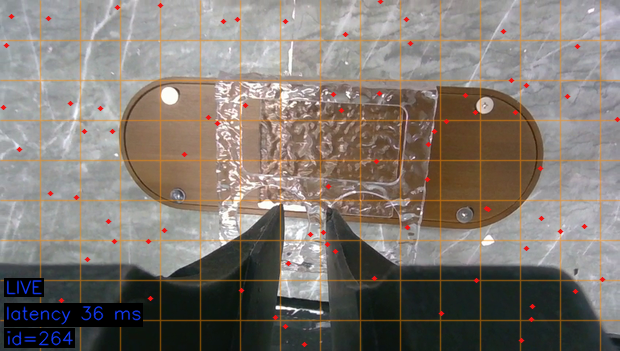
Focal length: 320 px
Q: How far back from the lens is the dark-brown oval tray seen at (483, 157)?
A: 22.1cm.
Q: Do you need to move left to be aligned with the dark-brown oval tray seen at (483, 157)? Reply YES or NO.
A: NO.
